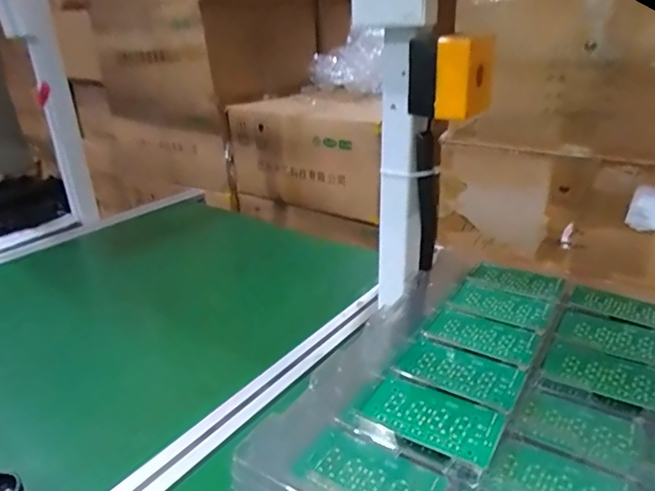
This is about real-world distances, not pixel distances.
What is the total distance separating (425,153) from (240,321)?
0.639 meters

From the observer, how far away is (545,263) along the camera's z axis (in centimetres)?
105.7

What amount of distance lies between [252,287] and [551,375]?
26.73 inches

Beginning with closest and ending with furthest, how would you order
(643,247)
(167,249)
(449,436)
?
(449,436), (643,247), (167,249)

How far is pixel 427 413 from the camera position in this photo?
408 millimetres

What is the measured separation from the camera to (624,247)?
0.950 metres

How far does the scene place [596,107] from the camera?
0.871 m

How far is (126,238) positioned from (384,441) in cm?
81.9

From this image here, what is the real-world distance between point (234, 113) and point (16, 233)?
2.070ft

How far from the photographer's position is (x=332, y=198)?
4.291ft

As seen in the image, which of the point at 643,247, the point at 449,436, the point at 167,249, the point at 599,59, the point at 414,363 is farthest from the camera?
the point at 167,249

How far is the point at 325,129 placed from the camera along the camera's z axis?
1205 mm

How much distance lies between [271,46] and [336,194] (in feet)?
1.869

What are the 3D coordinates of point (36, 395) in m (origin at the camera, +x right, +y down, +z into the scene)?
(-0.522, 0.270, 0.881)

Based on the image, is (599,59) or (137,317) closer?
(599,59)

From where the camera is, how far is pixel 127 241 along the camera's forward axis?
1.037m

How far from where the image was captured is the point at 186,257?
1.048 m

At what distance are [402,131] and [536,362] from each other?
0.908ft

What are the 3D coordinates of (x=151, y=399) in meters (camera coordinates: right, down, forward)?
(-0.351, 0.307, 0.974)

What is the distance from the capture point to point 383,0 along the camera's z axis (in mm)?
471

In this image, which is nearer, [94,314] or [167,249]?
[94,314]

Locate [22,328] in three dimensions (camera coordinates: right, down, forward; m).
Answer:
(-0.544, 0.149, 0.876)

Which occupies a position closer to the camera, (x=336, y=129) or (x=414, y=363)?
(x=414, y=363)
